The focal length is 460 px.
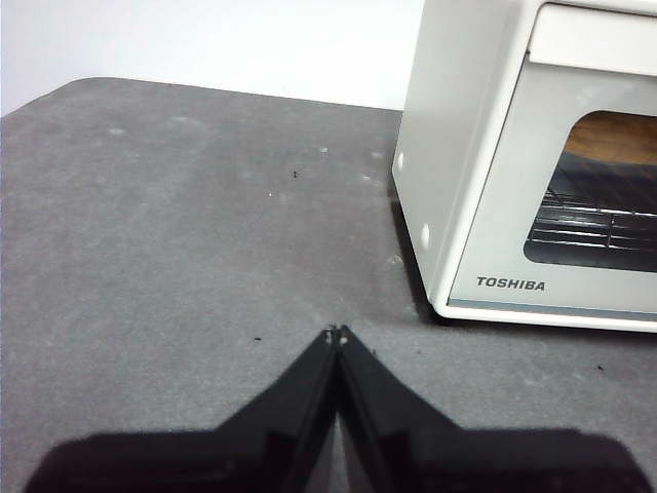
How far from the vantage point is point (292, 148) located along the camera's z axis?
54.3 centimetres

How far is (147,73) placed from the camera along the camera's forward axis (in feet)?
2.282

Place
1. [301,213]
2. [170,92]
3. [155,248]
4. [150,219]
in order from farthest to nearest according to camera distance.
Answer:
1. [170,92]
2. [301,213]
3. [150,219]
4. [155,248]

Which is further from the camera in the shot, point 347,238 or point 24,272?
point 347,238

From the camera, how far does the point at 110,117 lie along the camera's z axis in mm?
563

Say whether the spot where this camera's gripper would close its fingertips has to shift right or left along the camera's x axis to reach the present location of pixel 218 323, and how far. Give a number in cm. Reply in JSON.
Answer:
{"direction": "left", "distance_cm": 7.5}

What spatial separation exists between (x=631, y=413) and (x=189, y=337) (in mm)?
260

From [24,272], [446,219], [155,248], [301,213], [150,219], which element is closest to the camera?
[446,219]

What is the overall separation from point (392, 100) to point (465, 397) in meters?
0.548

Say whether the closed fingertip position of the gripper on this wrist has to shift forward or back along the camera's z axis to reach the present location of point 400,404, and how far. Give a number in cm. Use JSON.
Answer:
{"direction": "back", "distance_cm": 3.7}

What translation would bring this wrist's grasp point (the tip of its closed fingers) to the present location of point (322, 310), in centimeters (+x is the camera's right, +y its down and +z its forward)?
(-1.0, 1.3, 18.9)

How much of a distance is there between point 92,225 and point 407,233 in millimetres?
256

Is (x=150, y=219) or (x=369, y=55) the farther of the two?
(x=369, y=55)

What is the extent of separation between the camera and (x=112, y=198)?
0.405 metres

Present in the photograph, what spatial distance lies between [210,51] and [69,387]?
1.850ft

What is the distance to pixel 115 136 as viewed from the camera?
51.8cm

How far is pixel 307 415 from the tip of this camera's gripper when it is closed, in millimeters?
41

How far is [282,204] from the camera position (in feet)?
1.405

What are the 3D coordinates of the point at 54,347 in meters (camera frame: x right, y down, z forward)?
(-0.158, 0.057, 0.264)

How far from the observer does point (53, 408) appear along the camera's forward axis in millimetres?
232

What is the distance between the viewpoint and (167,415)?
23.6 centimetres

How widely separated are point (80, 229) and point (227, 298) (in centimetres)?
14.1

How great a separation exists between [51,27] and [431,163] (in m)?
0.639

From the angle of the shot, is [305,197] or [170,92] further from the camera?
[170,92]

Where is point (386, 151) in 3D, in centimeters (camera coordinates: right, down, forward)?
(6.1, -11.7, 56.7)

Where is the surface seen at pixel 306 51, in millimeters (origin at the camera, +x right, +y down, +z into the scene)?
(-43, -283, 677)

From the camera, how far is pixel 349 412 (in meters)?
0.100
